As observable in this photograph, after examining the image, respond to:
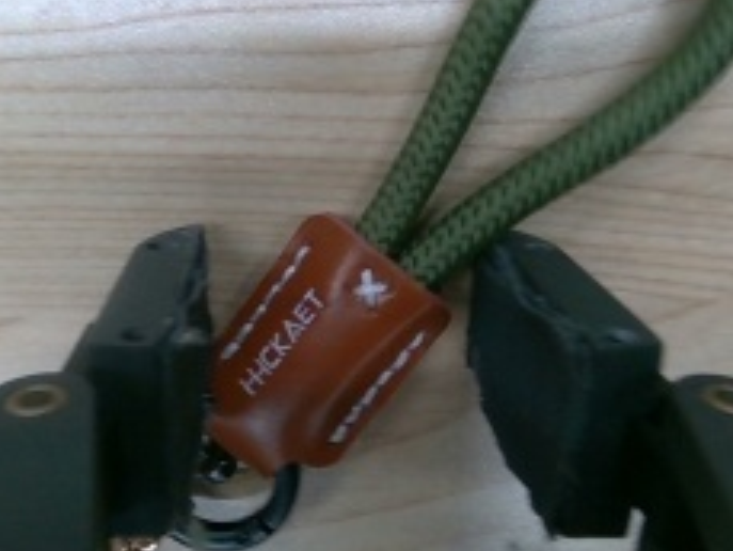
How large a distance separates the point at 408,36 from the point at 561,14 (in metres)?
0.021

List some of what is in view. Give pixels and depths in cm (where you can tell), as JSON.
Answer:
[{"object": "brown leather tag", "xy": [331, 341], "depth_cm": 9.5}, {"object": "dark ring", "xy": [241, 510]}]

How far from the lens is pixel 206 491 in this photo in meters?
0.118

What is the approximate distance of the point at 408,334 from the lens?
86 millimetres

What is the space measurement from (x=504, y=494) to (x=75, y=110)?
0.304ft

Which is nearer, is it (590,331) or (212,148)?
(590,331)

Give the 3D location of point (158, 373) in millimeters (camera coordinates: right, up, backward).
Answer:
(-20, -10, -67)

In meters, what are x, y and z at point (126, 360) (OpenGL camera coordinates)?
(-0.023, -0.008, -0.066)

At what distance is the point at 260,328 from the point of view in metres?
0.088

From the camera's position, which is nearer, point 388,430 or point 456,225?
point 456,225

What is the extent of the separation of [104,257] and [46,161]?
17mm

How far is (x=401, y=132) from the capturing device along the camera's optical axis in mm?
103

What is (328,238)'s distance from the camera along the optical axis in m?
0.087

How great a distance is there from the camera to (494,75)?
0.324ft

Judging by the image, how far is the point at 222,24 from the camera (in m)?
0.097

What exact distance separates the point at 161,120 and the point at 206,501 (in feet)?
0.212

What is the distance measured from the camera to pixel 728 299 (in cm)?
11.3

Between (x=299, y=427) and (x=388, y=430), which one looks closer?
(x=299, y=427)
